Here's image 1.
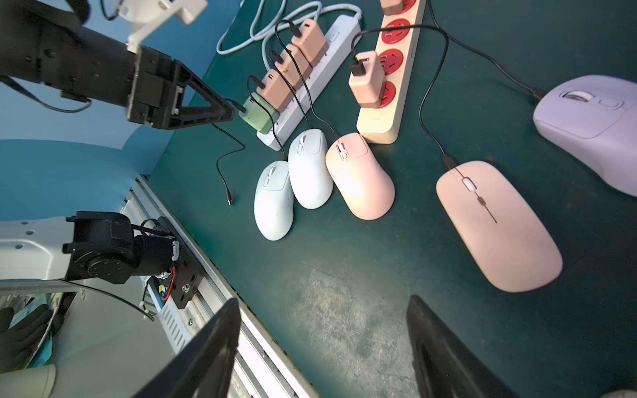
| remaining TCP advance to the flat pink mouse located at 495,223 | 10.1 cm |
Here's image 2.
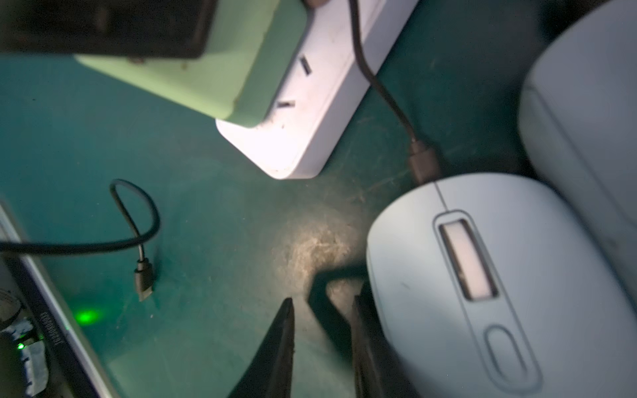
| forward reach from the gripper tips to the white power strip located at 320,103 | 1.9 cm |
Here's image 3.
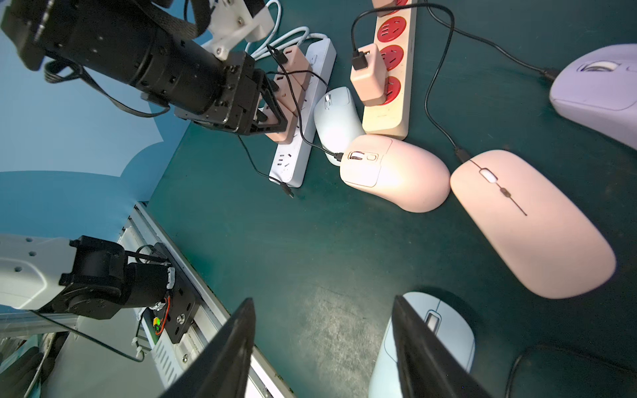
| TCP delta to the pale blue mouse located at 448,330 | right 9.7 cm; down 7.5 cm; forward 4.4 cm |
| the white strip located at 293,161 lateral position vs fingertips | left 3.6 cm |
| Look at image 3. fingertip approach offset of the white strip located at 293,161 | 23.1 cm |
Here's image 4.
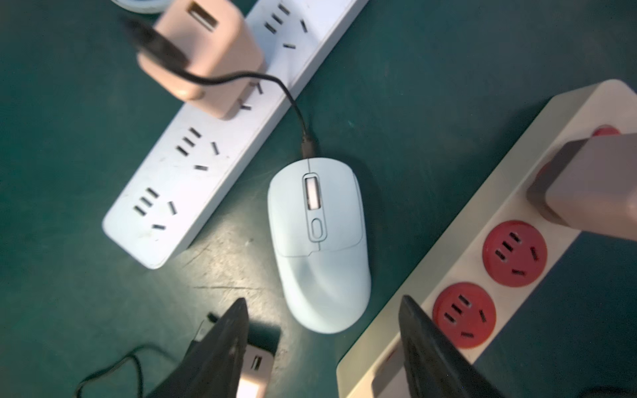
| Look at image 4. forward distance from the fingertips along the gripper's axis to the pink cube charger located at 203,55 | 3.6 cm |
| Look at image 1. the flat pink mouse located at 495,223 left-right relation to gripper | right |
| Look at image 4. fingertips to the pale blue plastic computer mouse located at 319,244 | 4.3 cm |
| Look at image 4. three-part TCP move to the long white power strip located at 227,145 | left 5.5 cm; up 5.0 cm; forward 6.8 cm |
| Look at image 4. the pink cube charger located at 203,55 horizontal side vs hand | left |
